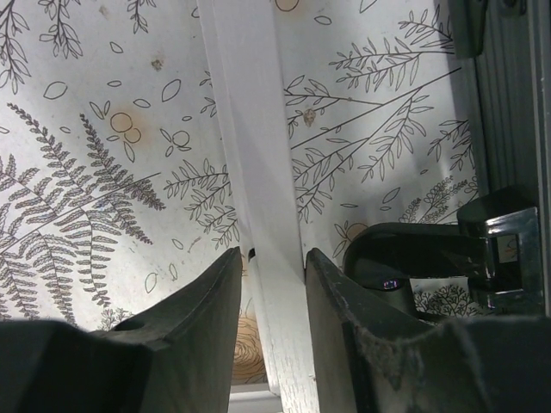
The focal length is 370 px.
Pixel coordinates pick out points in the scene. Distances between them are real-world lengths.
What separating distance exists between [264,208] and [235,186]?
1.7 centimetres

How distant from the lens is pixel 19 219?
6.51 inches

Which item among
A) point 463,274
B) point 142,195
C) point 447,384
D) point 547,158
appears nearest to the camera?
point 447,384

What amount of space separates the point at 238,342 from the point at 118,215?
0.289ft

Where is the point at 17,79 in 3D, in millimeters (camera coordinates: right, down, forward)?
(-99, -49, 142)

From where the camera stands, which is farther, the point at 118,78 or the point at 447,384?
the point at 118,78

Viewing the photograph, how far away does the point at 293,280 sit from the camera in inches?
5.99

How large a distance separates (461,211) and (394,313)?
0.06 meters

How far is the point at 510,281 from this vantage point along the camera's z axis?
0.390ft

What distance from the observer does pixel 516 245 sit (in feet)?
0.37

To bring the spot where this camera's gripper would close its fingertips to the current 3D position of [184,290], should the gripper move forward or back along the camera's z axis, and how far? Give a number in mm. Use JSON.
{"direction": "back", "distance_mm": 51}

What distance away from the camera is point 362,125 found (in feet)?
0.48

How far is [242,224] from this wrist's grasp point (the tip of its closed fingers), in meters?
0.02

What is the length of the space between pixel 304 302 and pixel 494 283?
7.1 cm

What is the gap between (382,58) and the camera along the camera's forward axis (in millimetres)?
138

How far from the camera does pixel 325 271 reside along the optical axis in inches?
4.46

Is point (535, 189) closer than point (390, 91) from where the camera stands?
Yes

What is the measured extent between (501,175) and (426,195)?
37mm

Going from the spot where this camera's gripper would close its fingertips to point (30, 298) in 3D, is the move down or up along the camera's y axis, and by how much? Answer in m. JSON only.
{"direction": "down", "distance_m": 0.026}

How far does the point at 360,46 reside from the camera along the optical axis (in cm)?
13.6

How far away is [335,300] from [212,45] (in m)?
0.10

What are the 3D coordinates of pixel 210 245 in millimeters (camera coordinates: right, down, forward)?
(-30, 18, 170)

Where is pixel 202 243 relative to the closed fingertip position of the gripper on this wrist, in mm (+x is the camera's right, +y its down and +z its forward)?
(-32, -3, 20)

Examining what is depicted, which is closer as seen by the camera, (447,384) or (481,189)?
(447,384)

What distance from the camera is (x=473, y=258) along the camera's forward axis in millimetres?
123

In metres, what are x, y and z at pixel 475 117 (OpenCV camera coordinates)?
(0.069, -0.031, 0.128)

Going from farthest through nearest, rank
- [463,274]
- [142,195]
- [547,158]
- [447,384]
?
[142,195], [463,274], [547,158], [447,384]
